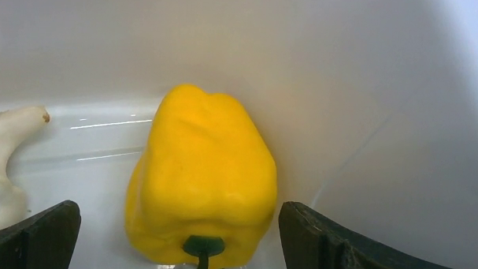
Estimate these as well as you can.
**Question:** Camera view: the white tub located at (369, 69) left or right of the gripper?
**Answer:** Should be right.

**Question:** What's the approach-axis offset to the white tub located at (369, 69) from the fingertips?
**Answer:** Close to 0.6 inches.

